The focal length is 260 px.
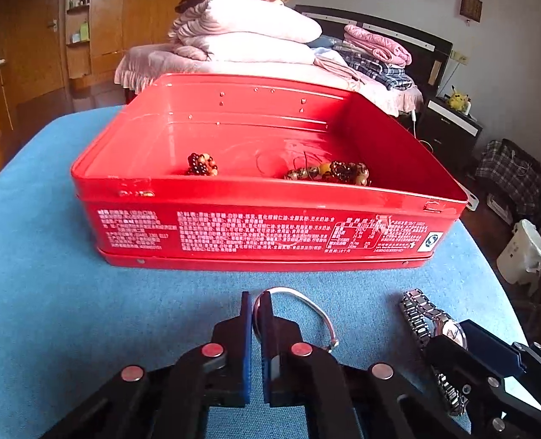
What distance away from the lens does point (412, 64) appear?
1844 mm

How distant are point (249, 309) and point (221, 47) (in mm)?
1126

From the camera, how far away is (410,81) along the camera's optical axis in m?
1.499

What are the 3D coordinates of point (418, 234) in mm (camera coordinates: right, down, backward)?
(100, 9, -154)

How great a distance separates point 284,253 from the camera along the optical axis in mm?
150

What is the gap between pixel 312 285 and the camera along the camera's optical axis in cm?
15.9

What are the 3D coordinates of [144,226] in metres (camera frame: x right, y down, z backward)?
(-0.065, 0.003, -0.124)

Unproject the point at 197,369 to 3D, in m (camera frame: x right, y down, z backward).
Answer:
(-0.021, 0.043, -0.064)

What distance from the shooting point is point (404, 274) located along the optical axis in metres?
0.177

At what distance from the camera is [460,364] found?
8.9 cm

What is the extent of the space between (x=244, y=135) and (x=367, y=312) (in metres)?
0.236

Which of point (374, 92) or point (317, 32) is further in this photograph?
point (374, 92)

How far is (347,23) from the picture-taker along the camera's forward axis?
2107 mm

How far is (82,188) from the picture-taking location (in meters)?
0.103

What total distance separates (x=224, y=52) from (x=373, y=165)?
961 mm

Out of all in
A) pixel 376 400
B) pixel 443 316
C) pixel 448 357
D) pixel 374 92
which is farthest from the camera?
pixel 374 92

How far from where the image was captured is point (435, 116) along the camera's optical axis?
64.91 inches

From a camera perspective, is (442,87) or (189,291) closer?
(189,291)

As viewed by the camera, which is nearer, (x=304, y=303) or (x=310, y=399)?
(x=310, y=399)

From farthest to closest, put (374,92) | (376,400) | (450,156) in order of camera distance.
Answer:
(450,156), (374,92), (376,400)

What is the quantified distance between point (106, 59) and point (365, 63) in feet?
9.290

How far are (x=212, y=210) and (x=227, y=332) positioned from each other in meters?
0.058

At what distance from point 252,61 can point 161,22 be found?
2.528 metres
